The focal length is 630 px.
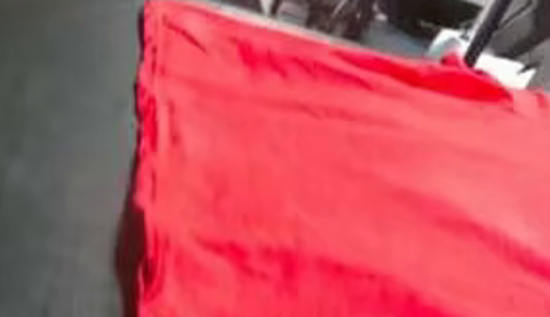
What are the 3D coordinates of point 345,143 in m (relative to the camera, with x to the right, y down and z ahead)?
(0.045, -0.010, 0.438)

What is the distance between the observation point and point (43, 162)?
1.032 feet

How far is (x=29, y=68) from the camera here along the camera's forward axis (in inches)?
15.34

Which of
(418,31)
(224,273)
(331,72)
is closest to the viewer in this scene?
(224,273)

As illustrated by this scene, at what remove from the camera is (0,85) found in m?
0.360

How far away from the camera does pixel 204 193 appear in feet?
1.086

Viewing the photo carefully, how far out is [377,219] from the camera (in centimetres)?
37.2

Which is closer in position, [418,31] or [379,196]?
[379,196]

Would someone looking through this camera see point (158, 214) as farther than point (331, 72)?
No

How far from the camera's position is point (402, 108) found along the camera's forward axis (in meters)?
0.531

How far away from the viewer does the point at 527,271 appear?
15.28 inches

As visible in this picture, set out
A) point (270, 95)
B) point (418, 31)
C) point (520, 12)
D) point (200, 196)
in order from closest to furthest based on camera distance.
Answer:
point (200, 196) → point (270, 95) → point (520, 12) → point (418, 31)

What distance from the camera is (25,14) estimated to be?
1.481 feet

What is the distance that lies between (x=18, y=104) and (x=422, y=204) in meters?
0.251

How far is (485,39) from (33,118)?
2.351m

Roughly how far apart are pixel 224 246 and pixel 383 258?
89 millimetres

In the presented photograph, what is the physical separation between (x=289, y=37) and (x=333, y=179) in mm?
204

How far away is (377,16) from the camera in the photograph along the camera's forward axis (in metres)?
3.963

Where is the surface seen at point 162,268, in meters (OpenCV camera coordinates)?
(-0.049, 0.048, 0.271)

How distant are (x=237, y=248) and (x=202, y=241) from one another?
17 millimetres

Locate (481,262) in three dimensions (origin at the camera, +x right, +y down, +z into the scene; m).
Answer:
(0.116, 0.060, 0.378)

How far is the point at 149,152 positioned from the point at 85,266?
9.8 cm
